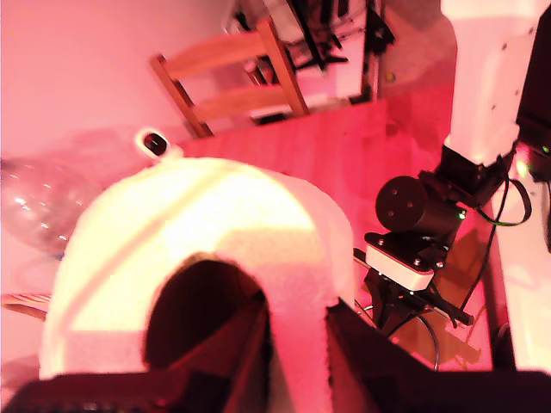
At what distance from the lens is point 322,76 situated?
1.422 metres

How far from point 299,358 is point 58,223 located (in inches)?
26.00

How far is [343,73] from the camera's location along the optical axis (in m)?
1.387

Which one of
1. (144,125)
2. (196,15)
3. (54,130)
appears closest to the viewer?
(54,130)

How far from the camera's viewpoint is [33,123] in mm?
731

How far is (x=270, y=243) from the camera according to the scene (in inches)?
4.11

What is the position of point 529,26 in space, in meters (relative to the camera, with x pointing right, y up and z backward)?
(0.193, 0.144, -0.302)

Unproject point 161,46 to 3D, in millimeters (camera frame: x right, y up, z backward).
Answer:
(-332, 456, -1085)

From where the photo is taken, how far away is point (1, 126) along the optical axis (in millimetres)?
676

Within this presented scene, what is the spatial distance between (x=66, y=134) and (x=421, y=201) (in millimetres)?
715

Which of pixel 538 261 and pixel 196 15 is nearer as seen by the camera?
pixel 538 261

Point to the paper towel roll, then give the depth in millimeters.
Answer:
(207, 249), 108 millimeters

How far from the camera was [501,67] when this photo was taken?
322 mm

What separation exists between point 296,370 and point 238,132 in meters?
0.864

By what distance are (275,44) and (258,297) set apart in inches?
31.62

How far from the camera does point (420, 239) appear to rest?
16.58 inches

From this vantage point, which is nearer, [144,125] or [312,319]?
[312,319]

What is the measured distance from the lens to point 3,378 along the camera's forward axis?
2.108 ft
